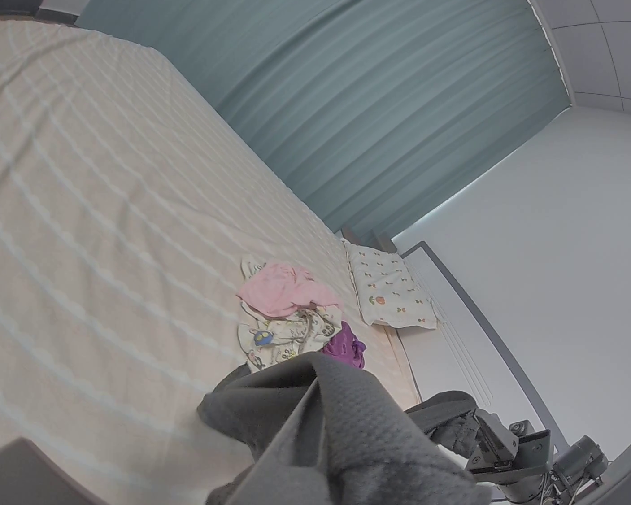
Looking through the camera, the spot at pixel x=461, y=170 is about one thousand five hundred ninety millimetres away.
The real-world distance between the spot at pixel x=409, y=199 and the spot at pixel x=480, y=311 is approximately one thousand eighty-six millimetres.
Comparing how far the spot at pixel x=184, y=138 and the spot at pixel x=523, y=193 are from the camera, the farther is the spot at pixel x=523, y=193.
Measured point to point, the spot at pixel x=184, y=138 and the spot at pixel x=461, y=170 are one thousand eight hundred sixty-six millimetres apart.
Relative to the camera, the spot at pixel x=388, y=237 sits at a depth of one thousand eight hundred sixty-eight millimetres.
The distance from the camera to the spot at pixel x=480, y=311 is nine hundred twenty-three millimetres.
